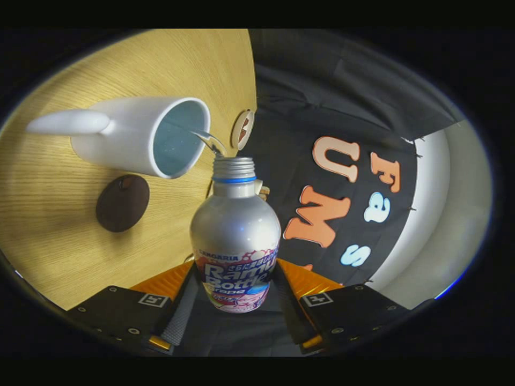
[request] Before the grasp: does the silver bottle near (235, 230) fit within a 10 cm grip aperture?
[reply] yes
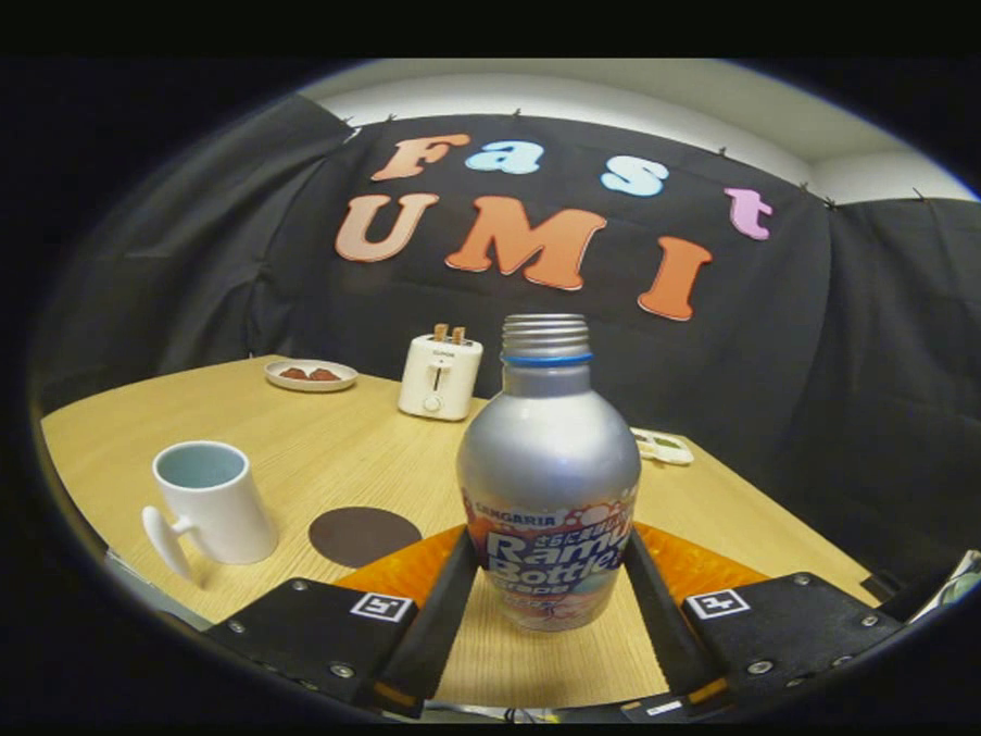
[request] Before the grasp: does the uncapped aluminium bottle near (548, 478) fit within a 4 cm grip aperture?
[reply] no
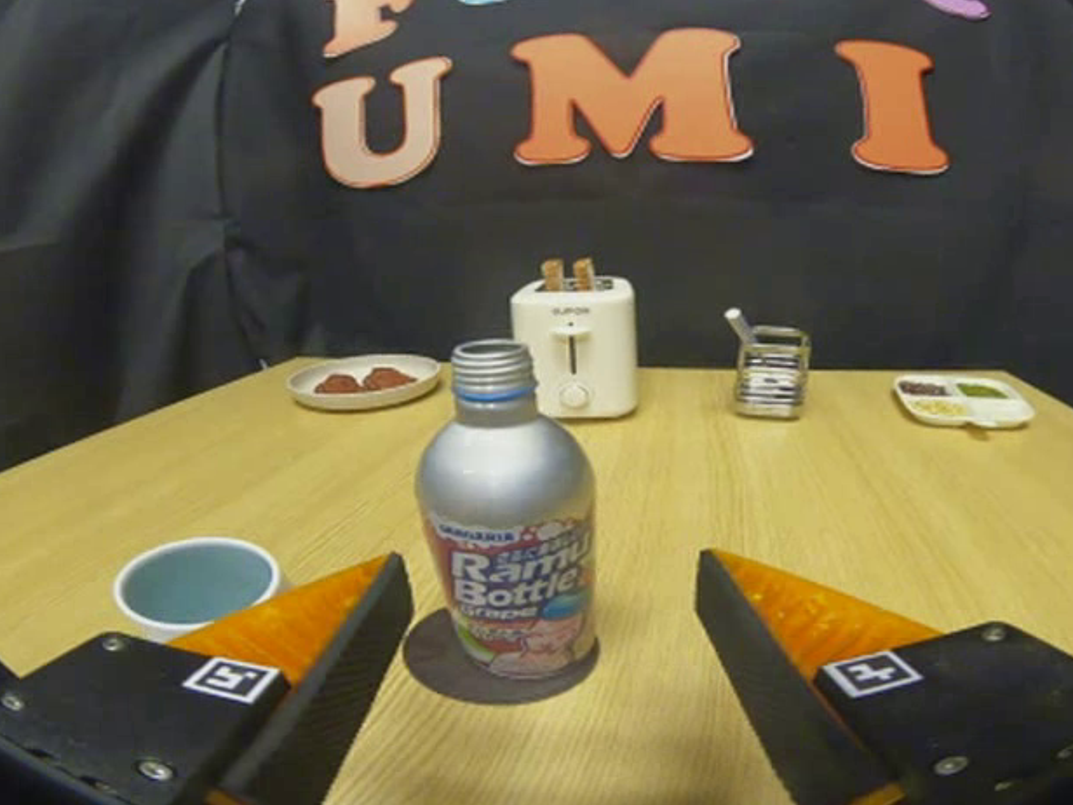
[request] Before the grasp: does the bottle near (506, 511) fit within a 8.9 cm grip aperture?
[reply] yes
